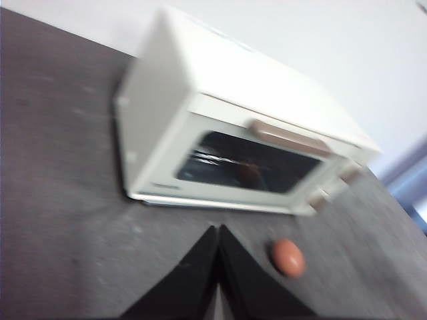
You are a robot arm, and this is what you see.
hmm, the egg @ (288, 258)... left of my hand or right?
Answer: right
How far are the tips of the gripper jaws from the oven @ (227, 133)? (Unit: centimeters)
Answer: 23.7 centimeters
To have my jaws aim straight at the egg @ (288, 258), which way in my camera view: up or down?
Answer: down
